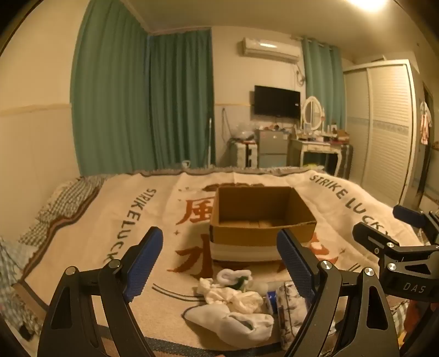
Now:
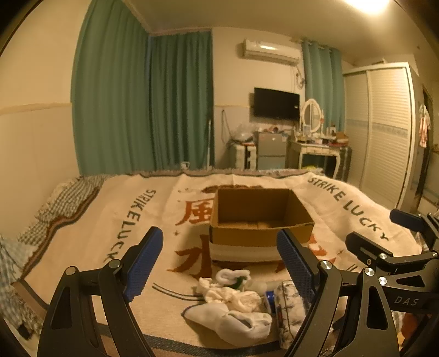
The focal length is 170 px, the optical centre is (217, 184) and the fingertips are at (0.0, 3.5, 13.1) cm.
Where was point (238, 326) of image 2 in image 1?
[239, 328]
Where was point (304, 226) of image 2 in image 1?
[306, 225]
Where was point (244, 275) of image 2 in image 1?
[245, 275]
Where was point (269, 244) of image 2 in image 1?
[270, 244]
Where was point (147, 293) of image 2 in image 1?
[147, 293]
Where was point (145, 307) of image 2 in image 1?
[144, 309]
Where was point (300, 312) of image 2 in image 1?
[302, 313]
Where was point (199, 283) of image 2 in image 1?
[199, 284]
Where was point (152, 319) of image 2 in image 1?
[151, 320]
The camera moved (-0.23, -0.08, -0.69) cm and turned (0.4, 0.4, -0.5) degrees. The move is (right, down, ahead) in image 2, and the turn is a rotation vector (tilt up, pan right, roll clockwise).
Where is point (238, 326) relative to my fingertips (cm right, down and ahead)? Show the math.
Match in image 1: (239, 328)
Lens distortion: too large to triangulate
Estimated depth ~ 16.5 cm
Right of the camera ~ 2.8 cm
Down from the camera ~ 18.7 cm
Offset = (right, down, depth) - fingertips = (2.8, 18.7, 16.5) - (0.0, 3.5, 13.1) = (2.8, 15.2, 3.4) cm
Between the fingers? no
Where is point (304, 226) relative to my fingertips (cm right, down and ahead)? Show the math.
Match in image 1: (306, 225)
Lens distortion: too large to triangulate
Estimated depth ~ 29.9 cm
Right of the camera ~ 17.3 cm
Down from the camera ~ 8.4 cm
Offset = (right, down, depth) - fingertips = (17.3, 8.4, 29.9) - (0.0, 3.5, 13.1) = (17.3, 4.9, 16.8) cm
Between the fingers? no
